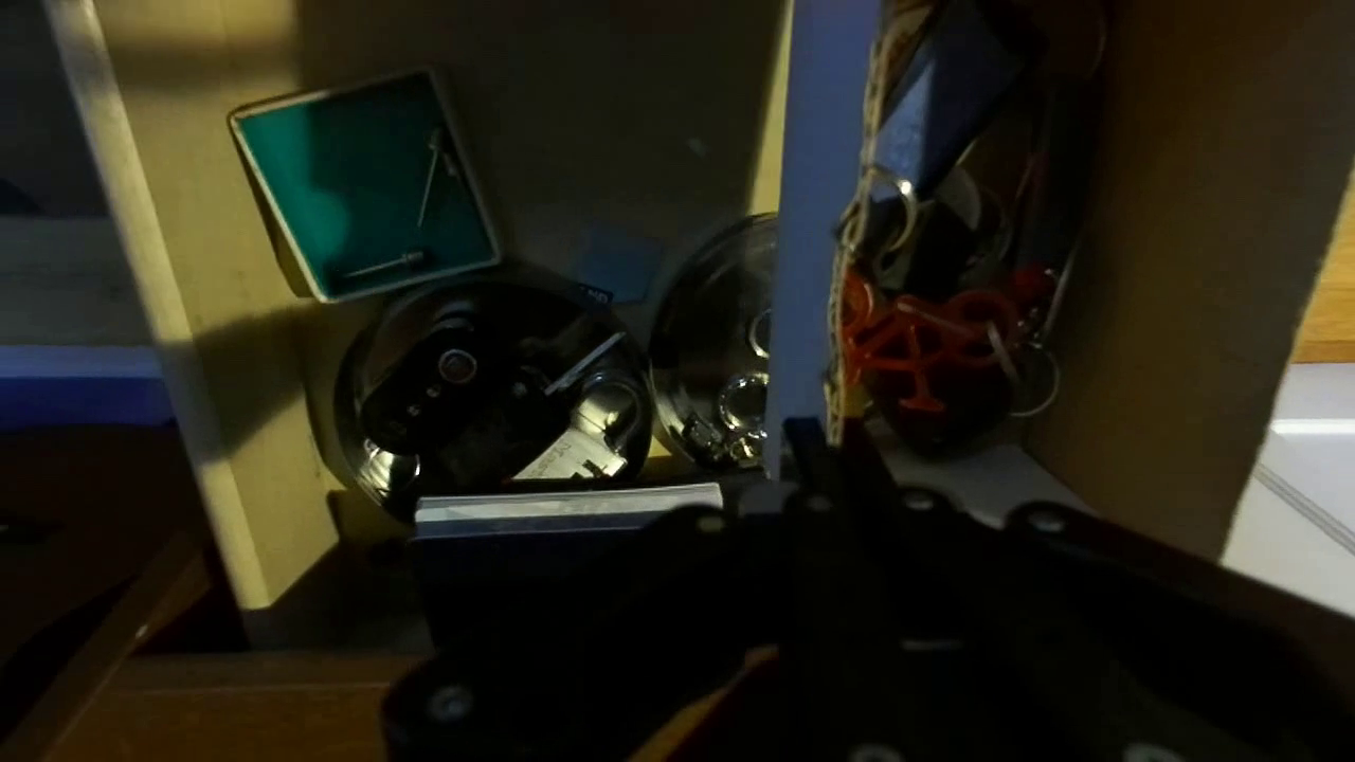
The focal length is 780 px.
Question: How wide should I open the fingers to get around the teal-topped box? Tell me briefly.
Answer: My estimate is 72 millimetres.

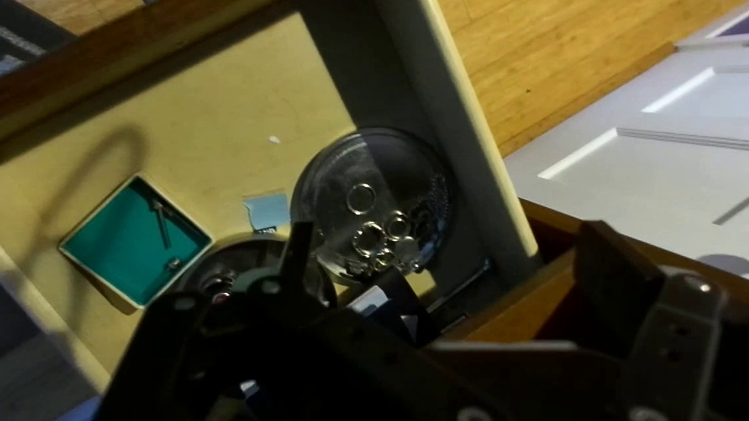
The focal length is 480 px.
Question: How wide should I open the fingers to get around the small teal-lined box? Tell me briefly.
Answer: My estimate is 72 millimetres.

